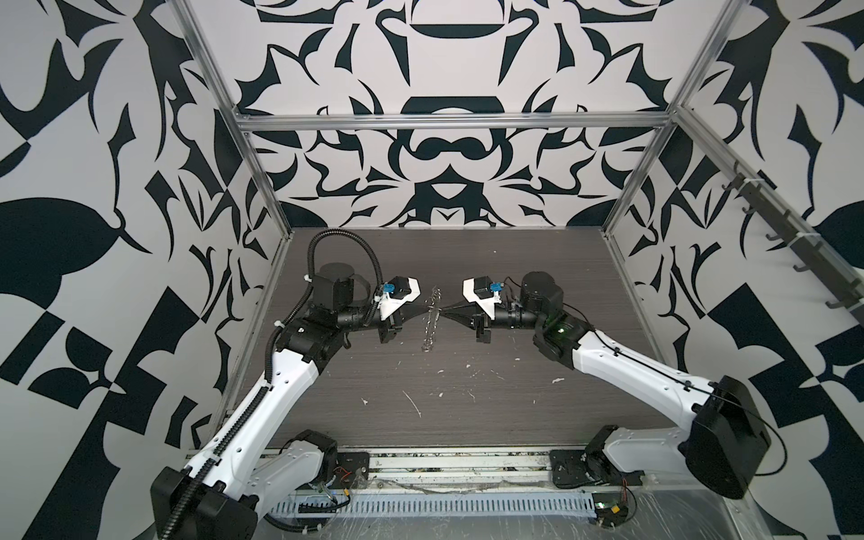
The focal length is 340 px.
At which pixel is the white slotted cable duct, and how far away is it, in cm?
(386, 505), 71.6 cm
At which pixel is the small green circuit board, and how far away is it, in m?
(609, 510), 0.716 m
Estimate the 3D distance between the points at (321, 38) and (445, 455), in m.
1.01
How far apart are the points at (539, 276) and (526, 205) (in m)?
0.67
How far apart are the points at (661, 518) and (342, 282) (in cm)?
80.6
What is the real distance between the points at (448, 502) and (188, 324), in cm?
71.4
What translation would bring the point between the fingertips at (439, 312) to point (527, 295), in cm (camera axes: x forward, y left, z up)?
-8.7, -15.0, 4.2
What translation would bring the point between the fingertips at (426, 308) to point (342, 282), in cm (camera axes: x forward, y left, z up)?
-13.2, 13.5, 5.9
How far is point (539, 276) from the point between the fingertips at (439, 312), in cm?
20.6
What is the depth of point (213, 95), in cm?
86.7
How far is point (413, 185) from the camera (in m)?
1.14
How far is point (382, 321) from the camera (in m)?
0.62
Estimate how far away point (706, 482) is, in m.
0.45
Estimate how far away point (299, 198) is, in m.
1.17
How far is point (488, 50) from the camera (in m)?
0.82
